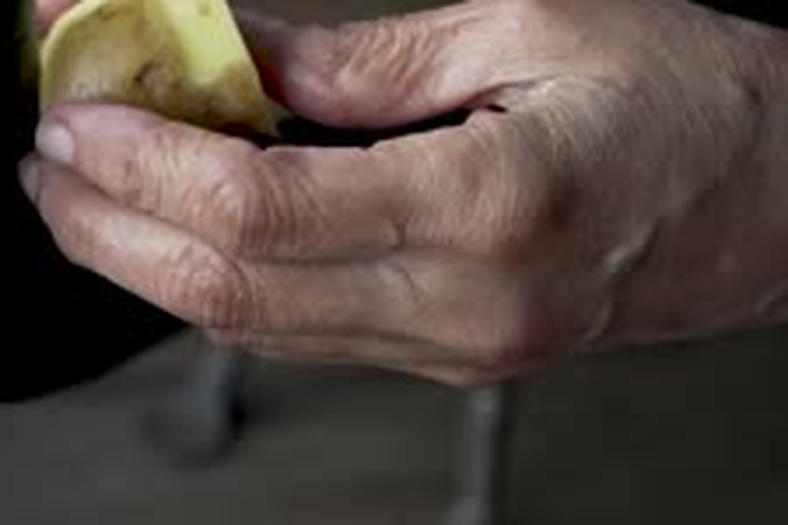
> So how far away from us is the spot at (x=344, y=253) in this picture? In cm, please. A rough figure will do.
52
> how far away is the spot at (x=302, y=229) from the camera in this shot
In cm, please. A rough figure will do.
51
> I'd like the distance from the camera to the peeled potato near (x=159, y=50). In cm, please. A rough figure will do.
55
